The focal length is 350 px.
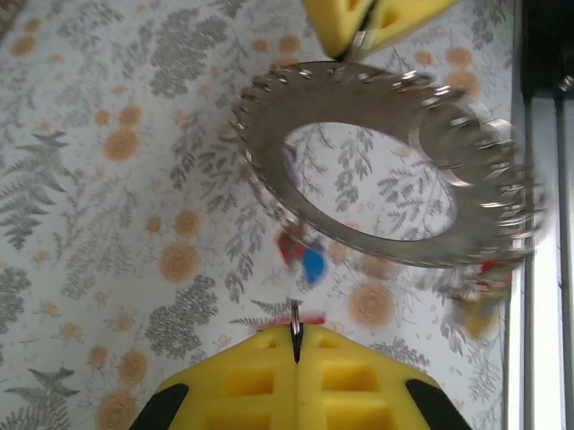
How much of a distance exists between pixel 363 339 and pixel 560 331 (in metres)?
0.163

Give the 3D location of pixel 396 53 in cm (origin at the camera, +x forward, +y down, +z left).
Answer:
(41.3, -19.3, -12.7)

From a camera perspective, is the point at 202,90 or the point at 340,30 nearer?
the point at 340,30

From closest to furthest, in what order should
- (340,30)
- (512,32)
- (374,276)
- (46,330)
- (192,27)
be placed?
1. (340,30)
2. (374,276)
3. (46,330)
4. (512,32)
5. (192,27)

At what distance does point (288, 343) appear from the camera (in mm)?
79

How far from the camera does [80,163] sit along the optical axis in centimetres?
42.0

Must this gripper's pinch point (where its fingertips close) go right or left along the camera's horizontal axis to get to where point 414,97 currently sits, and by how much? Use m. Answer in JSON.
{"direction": "right", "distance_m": 0.041}

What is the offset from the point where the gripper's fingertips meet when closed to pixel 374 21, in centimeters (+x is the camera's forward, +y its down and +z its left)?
(1.3, -9.4, -2.4)

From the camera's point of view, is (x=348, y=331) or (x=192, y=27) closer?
(x=348, y=331)

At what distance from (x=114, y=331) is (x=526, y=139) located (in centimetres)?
45.8

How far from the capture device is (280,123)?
0.447 ft

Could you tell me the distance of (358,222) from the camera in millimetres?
346

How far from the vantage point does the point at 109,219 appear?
0.387 metres

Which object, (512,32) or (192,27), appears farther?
(192,27)

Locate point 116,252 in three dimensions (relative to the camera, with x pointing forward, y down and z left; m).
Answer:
(0.371, 0.039, 0.186)

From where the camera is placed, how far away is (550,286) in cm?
30.3

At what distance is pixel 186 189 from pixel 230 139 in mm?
76

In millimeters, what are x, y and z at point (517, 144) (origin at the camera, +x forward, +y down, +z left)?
(354, -73, -232)

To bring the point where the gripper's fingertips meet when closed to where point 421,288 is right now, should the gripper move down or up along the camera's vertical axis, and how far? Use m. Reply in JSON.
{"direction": "down", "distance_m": 0.032}

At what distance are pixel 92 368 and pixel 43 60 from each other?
435mm

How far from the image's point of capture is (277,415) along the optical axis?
55 mm

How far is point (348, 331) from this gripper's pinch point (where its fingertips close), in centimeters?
23.5

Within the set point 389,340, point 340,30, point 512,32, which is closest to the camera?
point 340,30

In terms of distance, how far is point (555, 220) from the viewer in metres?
0.321

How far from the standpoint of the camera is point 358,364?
0.070 meters

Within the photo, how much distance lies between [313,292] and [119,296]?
19.7 cm

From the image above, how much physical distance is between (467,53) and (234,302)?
37.9 centimetres
